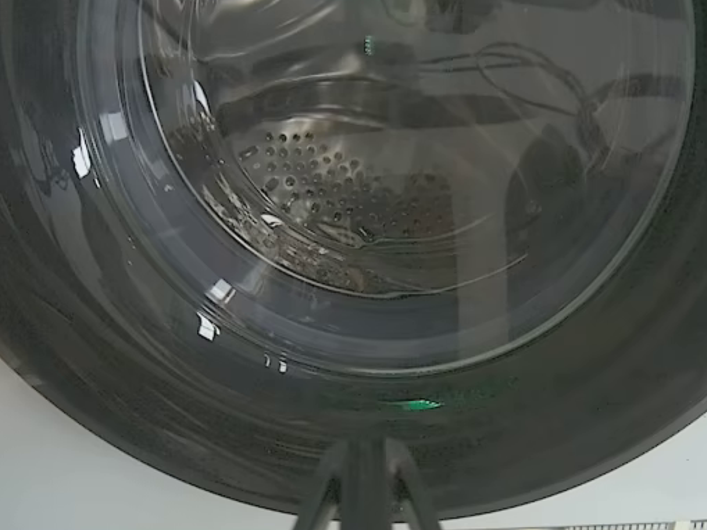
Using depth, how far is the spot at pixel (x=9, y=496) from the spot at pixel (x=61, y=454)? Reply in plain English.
The vector from the spot at pixel (x=9, y=496) to the spot at pixel (x=61, y=454) has a length of 6.1 cm.
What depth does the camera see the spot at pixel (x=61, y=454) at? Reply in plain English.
The spot at pixel (x=61, y=454) is at a depth of 43.4 cm.
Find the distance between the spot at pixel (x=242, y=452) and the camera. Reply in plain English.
Seen from the camera, the spot at pixel (x=242, y=452) lies at a depth of 42.4 cm.
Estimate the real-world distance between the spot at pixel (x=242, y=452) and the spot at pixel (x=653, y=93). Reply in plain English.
The real-world distance between the spot at pixel (x=242, y=452) and the spot at pixel (x=653, y=93) is approximately 31.2 cm.
